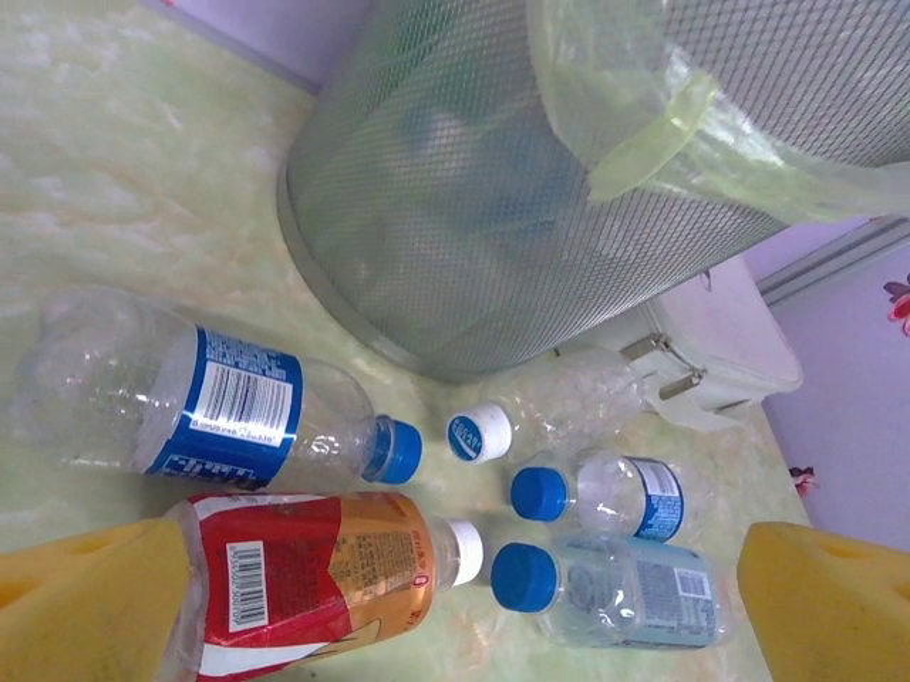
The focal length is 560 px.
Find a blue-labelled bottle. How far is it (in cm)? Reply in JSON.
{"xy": [124, 384], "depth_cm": 17.9}
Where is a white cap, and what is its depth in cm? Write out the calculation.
Position in the image: (478, 429)
Opposite edges: (451, 448), (509, 421)
Apparent size = √((509 - 451)² + (448 - 421)²) = 64 px
Physical size ≈ 3.4 cm
Distance = focal length · physical size / apparent size = 560 · 3.4 / 64 = 29.8 cm
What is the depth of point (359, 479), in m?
0.24
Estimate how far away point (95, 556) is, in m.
0.07
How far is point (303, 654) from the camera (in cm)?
18.1
